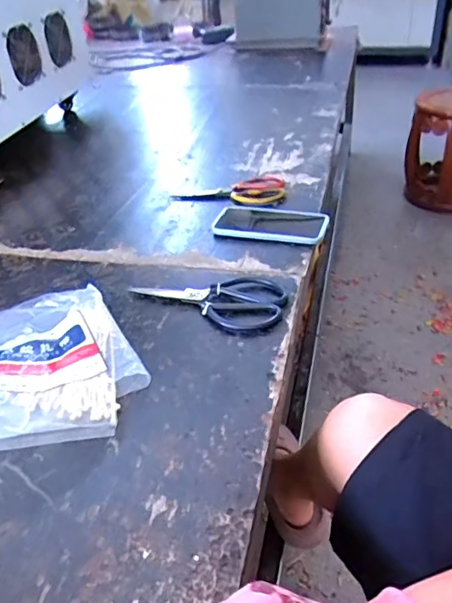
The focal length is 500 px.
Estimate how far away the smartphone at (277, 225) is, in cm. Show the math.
Edge pixels: (214, 220), (326, 231)
Real size across the line of sight: about 17.3 cm
Size in the image = sqrt((326 - 214)^2 + (231 - 220)^2) = 113 px
Depth = focal length * real size / size in the image = 500 * 17.3 / 113 = 76.5 cm
